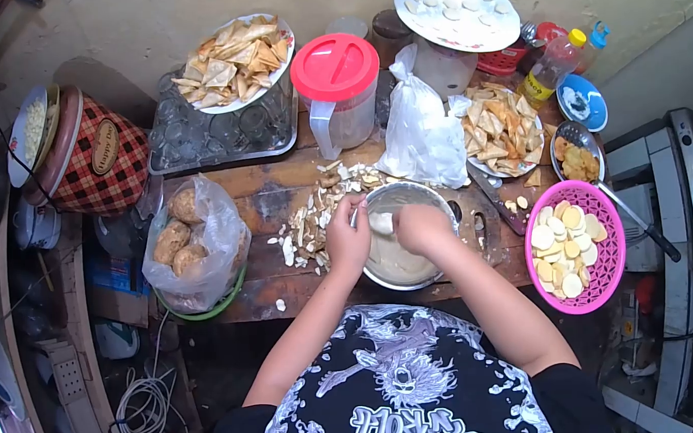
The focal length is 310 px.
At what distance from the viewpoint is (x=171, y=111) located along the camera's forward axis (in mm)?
621

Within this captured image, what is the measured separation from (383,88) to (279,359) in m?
0.529

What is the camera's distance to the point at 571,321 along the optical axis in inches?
50.59

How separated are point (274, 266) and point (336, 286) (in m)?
0.215

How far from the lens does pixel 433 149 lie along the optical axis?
563 mm

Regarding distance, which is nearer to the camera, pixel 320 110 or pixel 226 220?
pixel 320 110

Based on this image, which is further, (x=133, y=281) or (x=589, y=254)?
(x=133, y=281)

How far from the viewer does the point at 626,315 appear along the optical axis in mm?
1181

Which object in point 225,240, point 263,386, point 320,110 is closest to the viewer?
point 263,386

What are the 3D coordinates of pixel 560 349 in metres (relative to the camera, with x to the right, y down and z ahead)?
(0.252, 0.157, 0.284)

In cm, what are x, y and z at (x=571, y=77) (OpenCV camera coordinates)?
(53.4, -36.4, 56.8)

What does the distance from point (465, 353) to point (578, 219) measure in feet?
1.600

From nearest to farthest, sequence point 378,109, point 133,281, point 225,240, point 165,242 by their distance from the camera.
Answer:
point 225,240 → point 165,242 → point 378,109 → point 133,281

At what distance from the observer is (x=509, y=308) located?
32.8 centimetres

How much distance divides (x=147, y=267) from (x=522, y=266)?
74.1 cm

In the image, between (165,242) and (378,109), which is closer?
(165,242)

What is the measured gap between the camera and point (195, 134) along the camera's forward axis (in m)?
0.635

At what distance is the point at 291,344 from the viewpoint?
39.3cm

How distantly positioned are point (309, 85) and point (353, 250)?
0.253 meters

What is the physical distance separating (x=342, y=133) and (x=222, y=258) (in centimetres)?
31.5

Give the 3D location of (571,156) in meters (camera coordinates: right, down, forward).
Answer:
(0.458, -0.137, 0.518)

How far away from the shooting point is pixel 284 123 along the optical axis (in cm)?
65.5

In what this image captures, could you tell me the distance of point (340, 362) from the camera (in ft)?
0.922
